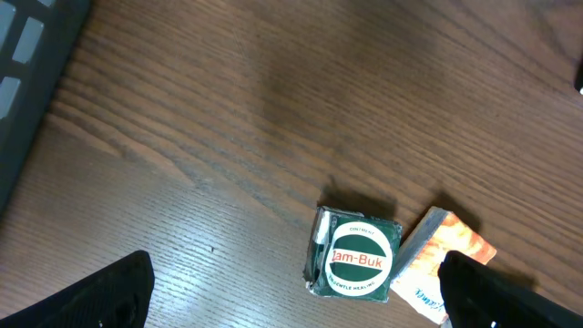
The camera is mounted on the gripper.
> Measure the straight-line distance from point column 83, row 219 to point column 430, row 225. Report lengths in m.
I'd say 0.27 m.
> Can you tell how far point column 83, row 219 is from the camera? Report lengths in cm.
I'd say 23 cm.
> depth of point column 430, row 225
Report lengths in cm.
Around 23 cm.
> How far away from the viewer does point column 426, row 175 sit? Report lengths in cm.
Estimated at 25 cm.
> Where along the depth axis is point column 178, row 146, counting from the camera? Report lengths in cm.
Roughly 23 cm.
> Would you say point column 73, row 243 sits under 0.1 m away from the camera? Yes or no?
no
